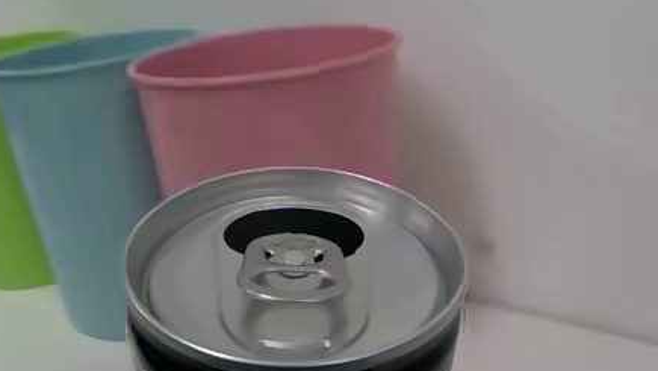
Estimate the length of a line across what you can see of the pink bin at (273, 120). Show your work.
True size: about 14.4 cm
Edge pixels: (143, 116), (397, 102)
Apparent size = sqrt((397 - 143)^2 + (116 - 102)^2) = 254 px
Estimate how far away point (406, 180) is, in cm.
46.5
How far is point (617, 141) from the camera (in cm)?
36.9
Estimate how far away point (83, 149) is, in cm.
40.6
